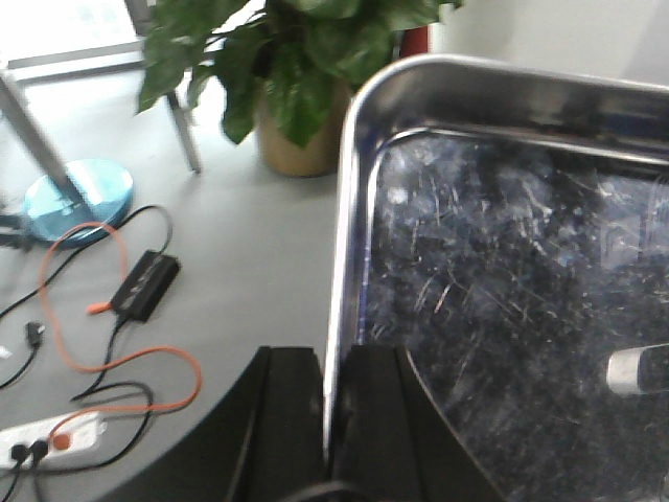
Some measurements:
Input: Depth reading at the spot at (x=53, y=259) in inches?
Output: 59.6 inches.
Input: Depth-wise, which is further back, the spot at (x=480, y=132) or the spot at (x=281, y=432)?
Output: The spot at (x=480, y=132).
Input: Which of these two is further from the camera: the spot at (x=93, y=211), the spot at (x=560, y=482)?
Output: The spot at (x=93, y=211).
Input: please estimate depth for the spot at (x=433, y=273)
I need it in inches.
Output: 7.6 inches.
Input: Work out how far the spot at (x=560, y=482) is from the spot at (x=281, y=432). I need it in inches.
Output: 5.0 inches.
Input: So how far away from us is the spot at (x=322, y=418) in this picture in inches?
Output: 3.7 inches.
